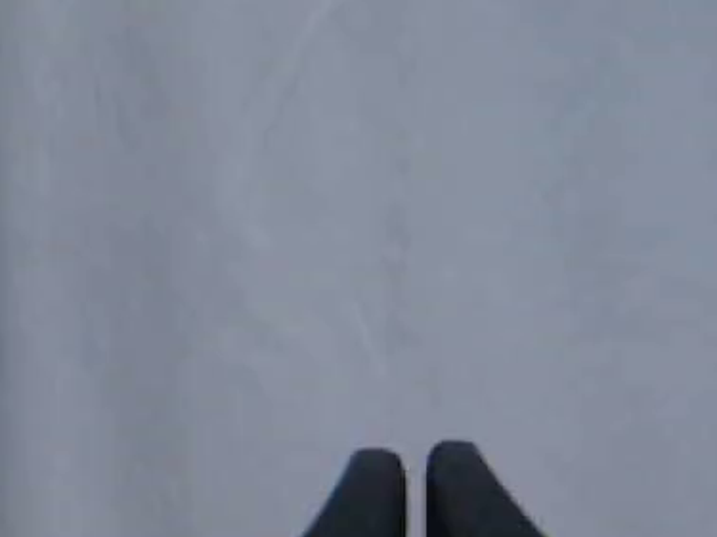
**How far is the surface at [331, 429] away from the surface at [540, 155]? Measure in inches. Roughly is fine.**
Between the surface at [331, 429] and the surface at [540, 155], the distance is 10 in.

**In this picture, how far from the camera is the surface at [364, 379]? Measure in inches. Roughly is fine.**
Looking through the camera, the surface at [364, 379] is about 27 in away.

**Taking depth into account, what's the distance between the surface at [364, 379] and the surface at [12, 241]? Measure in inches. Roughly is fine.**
The direct distance between the surface at [364, 379] and the surface at [12, 241] works out to 11 in.

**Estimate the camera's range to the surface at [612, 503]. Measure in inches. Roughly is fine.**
The z-distance from the camera to the surface at [612, 503] is 26 in.

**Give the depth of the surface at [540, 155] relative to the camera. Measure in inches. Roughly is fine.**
The distance from the camera to the surface at [540, 155] is 27 in.

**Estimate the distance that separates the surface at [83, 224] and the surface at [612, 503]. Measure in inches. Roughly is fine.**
The surface at [83, 224] and the surface at [612, 503] sit about 17 in from each other.

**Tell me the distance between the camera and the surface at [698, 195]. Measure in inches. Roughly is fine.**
Seen from the camera, the surface at [698, 195] lies at a depth of 27 in.

